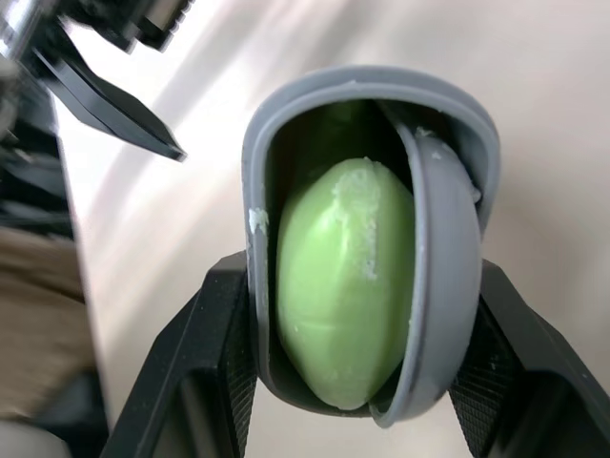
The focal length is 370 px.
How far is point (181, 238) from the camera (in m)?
0.234
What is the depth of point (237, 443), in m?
0.064
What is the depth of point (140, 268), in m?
0.254
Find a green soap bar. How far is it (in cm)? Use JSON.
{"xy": [346, 243], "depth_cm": 5.5}
